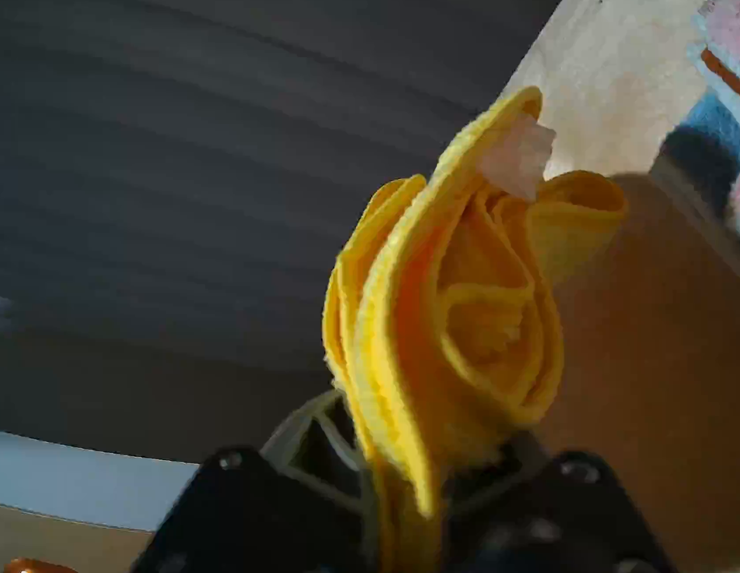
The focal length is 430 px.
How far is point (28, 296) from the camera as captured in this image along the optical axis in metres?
1.745

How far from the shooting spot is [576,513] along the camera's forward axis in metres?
0.068

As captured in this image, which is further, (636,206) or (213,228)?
(213,228)

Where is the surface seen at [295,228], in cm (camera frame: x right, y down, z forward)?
(-23.2, -17.9, 133.1)

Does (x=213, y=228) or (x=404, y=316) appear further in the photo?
(x=213, y=228)

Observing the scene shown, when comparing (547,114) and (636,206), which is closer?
(636,206)

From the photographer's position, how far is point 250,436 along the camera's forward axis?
210.9 centimetres

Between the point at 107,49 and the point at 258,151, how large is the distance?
16.12 inches

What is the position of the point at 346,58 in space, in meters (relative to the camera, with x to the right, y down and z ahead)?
(-0.056, -0.486, 0.872)

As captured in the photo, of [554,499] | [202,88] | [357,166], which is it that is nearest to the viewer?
[554,499]

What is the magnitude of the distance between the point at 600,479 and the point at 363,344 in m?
0.053

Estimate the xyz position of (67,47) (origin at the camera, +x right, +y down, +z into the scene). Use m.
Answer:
(-0.678, -0.519, 0.840)

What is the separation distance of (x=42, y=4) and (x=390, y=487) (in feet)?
3.782

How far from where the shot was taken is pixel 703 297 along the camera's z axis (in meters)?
0.153

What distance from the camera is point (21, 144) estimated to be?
106.9 cm

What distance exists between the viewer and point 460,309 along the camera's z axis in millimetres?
96

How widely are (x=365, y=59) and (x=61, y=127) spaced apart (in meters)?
0.809

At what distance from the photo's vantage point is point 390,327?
89 millimetres

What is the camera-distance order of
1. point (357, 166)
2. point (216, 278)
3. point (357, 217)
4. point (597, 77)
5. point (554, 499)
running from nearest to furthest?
point (554, 499)
point (597, 77)
point (357, 166)
point (357, 217)
point (216, 278)

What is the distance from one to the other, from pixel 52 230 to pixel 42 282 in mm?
416

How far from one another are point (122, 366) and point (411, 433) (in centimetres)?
237.0

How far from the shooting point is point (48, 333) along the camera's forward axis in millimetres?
2033

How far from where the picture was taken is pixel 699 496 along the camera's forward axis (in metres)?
0.141
